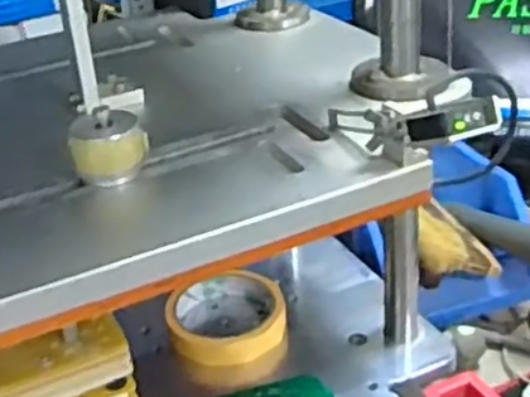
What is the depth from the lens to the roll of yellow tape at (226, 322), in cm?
63.9
